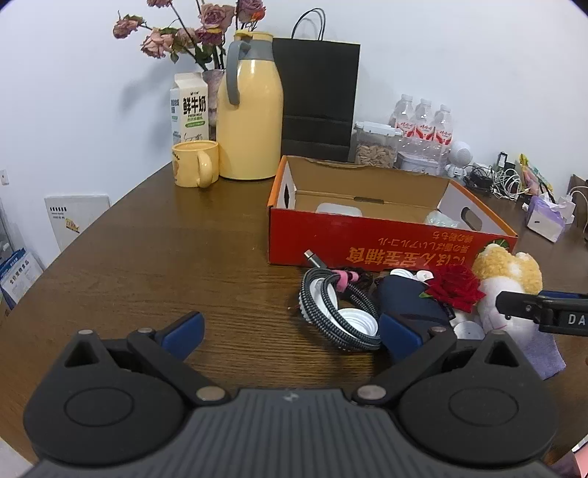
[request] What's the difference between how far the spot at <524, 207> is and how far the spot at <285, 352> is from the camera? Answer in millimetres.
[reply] about 389 mm
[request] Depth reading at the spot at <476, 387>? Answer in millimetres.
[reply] about 52 mm
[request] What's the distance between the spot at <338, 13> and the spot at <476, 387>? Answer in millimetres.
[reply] about 833 mm
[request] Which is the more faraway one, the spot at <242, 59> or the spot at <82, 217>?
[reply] the spot at <82, 217>
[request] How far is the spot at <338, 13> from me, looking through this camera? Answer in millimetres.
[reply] about 540 mm
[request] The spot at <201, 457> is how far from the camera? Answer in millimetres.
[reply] about 38 mm
